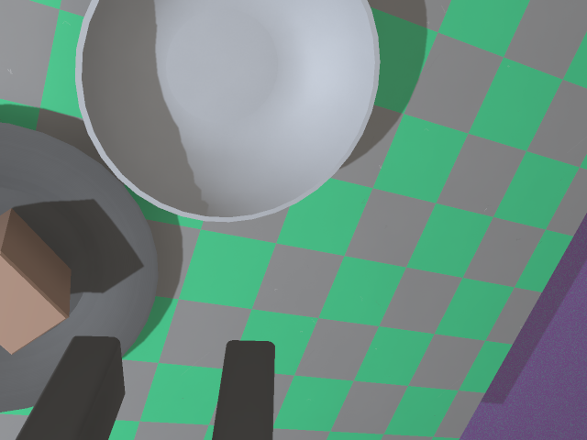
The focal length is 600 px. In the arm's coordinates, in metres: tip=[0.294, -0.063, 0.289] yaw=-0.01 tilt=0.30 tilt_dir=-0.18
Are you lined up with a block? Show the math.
Block: at (8, 282)
Going straight down, the gripper lands at: (116, 75)
Error right in the image ≈ -0.063 m
Error up in the image ≈ -0.093 m
Image right, in the arm's axes = (cos(yaw), sin(yaw)) = (cos(-0.01), sin(-0.01)) = (1.000, -0.010)
Image up, in the arm's axes = (-sin(yaw), cos(yaw)) = (0.010, 1.000)
Move = error right × image right + error up × image up = -0.063 × (1.000, -0.010) + (-0.093) × (0.010, 1.000) = (-0.064, -0.092) m
Goal = tip + move = (0.294, -0.063) + (-0.064, -0.092) = (0.230, -0.155) m
Length of the move = √((-0.064)² + (-0.092)²) = 0.112 m
Lined up (within 0.02 m)? 0.112 ≥ 0.02, so no
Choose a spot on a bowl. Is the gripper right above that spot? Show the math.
Bowl: at (226, 98)
Going straight down, the gripper lands at: (116, 75)
Error right in the image ≈ 0.061 m
Error up in the image ≈ -0.018 m
Image right, in the arm's axes = (cos(yaw), sin(yaw)) = (cos(-0.01), sin(-0.01)) = (1.000, -0.010)
Image up, in the arm's axes = (-sin(yaw), cos(yaw)) = (0.010, 1.000)
Move = error right × image right + error up × image up = 0.061 × (1.000, -0.010) + (-0.018) × (0.010, 1.000) = (0.061, -0.019) m
Goal = tip + move = (0.294, -0.063) + (0.061, -0.019) = (0.355, -0.082) m
Length of the move = √(0.061² + (-0.019)²) = 0.064 m
Lined up (within 0.02 m)? 0.064 ≥ 0.02, so no
